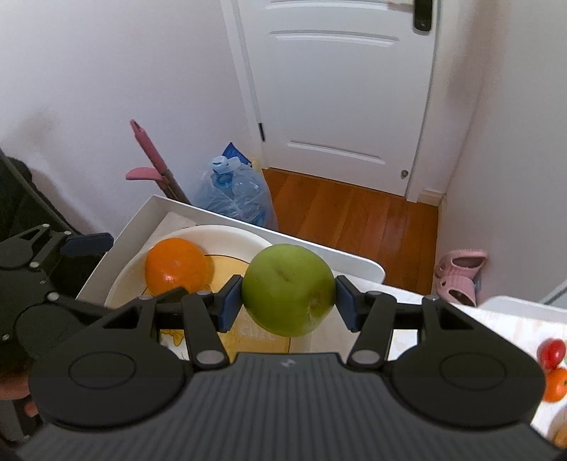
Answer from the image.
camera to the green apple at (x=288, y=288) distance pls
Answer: Depth: 4 in.
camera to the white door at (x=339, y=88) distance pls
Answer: Depth: 38 in.
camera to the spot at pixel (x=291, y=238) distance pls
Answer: Depth: 9 in.
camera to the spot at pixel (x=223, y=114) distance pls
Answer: Depth: 43 in.
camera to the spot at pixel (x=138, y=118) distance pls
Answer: Depth: 27 in.
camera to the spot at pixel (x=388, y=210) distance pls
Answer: Depth: 48 in.
